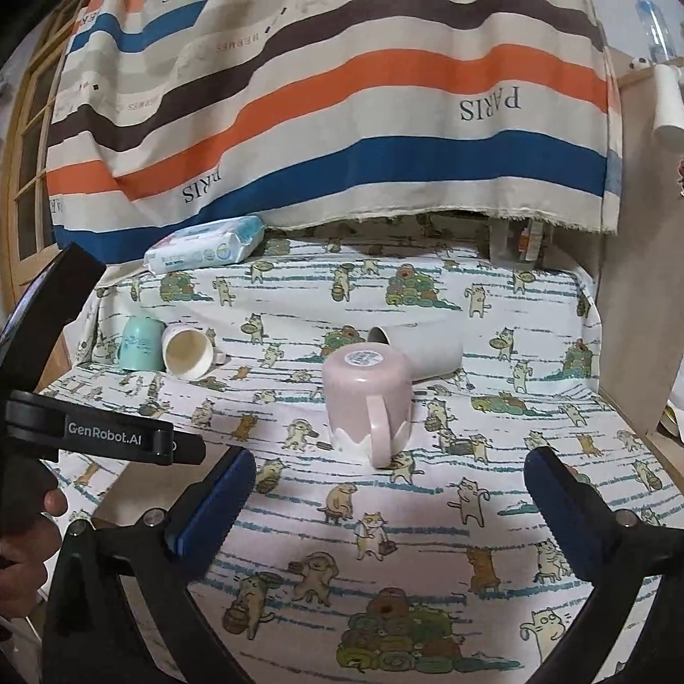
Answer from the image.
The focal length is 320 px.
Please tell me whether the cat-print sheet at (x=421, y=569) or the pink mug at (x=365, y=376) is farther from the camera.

the pink mug

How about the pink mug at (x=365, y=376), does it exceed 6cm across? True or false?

true

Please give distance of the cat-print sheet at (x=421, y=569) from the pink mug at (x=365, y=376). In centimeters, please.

15.9cm

